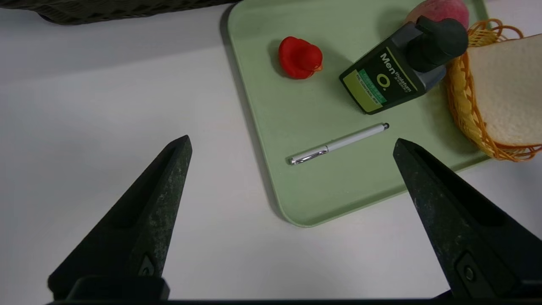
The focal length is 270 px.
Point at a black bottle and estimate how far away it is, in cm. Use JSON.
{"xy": [399, 70], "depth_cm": 25.6}
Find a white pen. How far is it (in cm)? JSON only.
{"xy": [339, 143], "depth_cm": 32.9}
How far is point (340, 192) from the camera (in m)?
0.325
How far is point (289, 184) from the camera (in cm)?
31.1
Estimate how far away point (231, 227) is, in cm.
29.3
